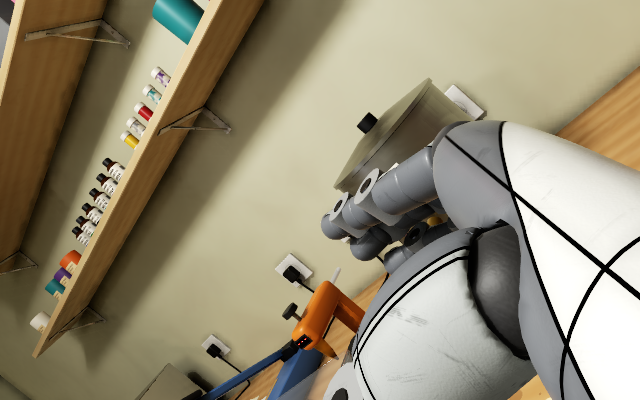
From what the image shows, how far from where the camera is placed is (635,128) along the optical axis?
67.2 centimetres

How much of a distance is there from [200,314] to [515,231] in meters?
1.560

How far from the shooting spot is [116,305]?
5.491 feet

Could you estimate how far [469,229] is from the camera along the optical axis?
0.091 m

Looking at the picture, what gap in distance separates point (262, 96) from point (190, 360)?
1065 mm

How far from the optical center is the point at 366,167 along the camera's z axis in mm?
598

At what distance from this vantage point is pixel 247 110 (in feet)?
3.664

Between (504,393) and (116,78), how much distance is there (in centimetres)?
129.6

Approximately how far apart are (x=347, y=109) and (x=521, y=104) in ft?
1.161

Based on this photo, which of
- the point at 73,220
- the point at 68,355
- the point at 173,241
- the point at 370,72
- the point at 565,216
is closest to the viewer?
the point at 565,216

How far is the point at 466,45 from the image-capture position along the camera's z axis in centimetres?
88.9

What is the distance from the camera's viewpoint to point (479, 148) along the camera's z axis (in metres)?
0.108

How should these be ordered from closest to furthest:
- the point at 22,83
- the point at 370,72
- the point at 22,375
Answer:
the point at 370,72
the point at 22,83
the point at 22,375

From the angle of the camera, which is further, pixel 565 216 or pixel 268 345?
pixel 268 345

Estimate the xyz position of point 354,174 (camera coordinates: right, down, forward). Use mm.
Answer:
(45, -33, 608)

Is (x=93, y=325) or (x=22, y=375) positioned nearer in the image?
(x=93, y=325)

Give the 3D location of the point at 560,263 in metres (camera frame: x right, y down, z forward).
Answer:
(0.035, 0.009, 0.069)

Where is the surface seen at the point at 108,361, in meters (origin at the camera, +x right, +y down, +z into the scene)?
(-0.850, 0.649, 1.873)

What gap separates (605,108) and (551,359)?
886 millimetres

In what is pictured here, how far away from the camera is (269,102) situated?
1.087 meters

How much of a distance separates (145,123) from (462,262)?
1.272 m

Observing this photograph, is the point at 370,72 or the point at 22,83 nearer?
the point at 370,72

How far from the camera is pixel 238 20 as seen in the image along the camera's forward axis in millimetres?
932
